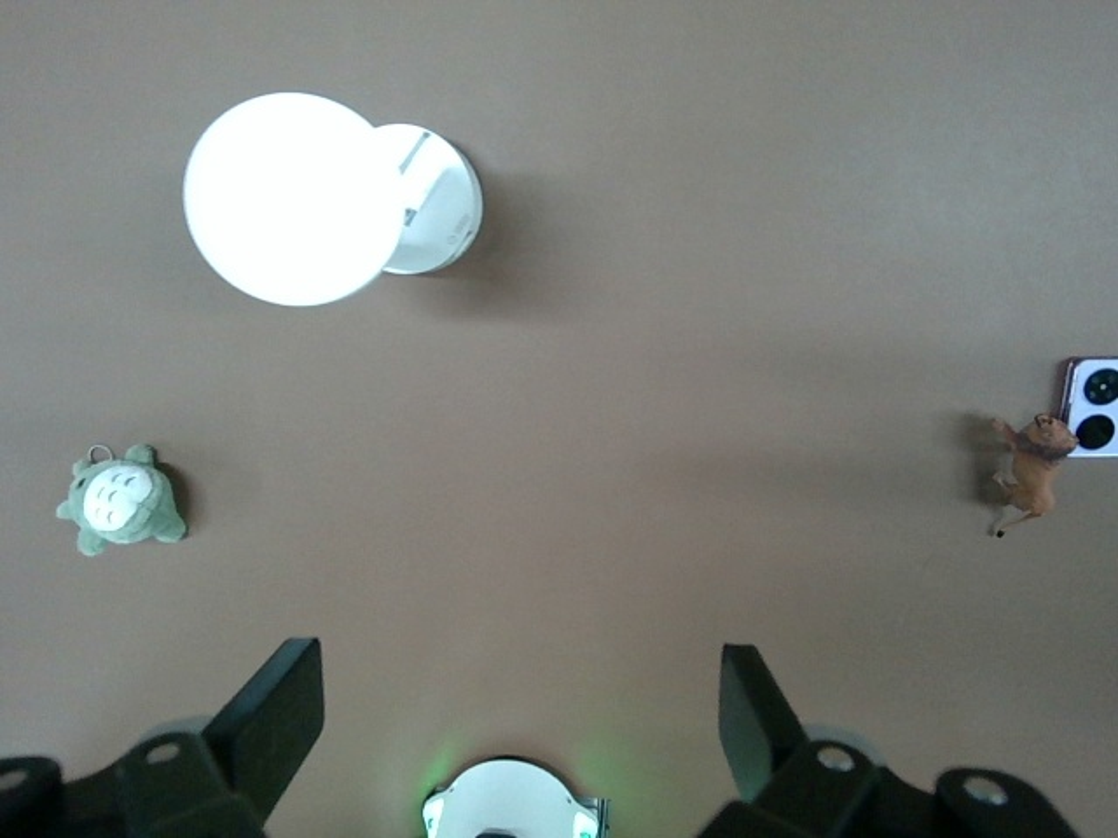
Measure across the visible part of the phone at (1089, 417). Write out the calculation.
Physical span: about 8.5 cm
Edge pixels: (1089, 358), (1089, 456)
Apparent span = 456 - 358 = 98 px
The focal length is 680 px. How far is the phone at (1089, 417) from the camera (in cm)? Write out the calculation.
Distance from the camera = focal length * physical span / apparent span = 680 * 8.5 / 98 = 59.0 cm
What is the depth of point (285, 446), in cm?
64.5
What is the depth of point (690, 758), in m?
0.698
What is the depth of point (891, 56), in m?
0.527
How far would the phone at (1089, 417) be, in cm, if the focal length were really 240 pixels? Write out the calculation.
Distance from the camera = focal length * physical span / apparent span = 240 * 8.5 / 98 = 20.8 cm
